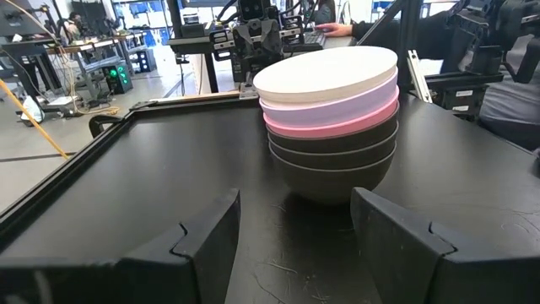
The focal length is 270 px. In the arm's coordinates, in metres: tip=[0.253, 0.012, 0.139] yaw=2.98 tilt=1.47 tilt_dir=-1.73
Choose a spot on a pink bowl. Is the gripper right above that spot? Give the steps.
Pink bowl: pixel (357, 125)
Spot straight below the gripper: below the image
Gap right in the image ≈ 0.065 m
Gap up in the image ≈ 0.147 m
Image right, in the arm's axes = (cos(yaw), sin(yaw)) = (cos(2.98), sin(2.98)) = (-0.987, 0.161)
Image up, in the arm's axes = (-sin(yaw), cos(yaw)) = (-0.161, -0.987)
Move = gap right × image right + gap up × image up = 0.065 × (-0.987, 0.161) + 0.147 × (-0.161, -0.987) = (-0.088, -0.135) m
New position = tip + move = (0.253, 0.012) + (-0.088, -0.135) = (0.165, -0.123) m
Length of the move = √((-0.088)² + (-0.135)²) = 0.161 m
Lined up (within 0.02 m)? 0.161 ≥ 0.02, so no
